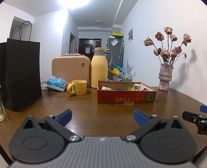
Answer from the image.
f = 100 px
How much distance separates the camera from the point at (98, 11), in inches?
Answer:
It's roughly 100.6 in from the lens.
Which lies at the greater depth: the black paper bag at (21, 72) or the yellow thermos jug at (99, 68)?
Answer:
I'd go with the yellow thermos jug.
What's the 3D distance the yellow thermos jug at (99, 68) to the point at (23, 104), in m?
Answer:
Close to 0.556 m.
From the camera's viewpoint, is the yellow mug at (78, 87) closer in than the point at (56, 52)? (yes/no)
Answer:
Yes
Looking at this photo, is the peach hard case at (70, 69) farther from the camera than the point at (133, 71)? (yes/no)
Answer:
No
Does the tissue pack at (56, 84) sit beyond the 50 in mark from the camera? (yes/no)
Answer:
No
